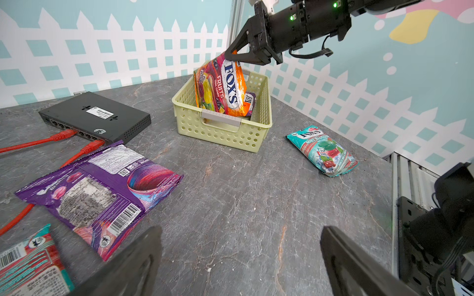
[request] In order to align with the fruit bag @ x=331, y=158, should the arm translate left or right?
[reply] Looks like right.
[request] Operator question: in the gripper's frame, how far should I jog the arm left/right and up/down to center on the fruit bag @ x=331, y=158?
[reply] It's 22.1 cm to the right and 12.2 cm down.
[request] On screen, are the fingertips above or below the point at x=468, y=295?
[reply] In the photo, the fingertips are above the point at x=468, y=295.
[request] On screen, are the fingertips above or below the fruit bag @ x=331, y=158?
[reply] The fingertips appear below the fruit bag @ x=331, y=158 in the image.
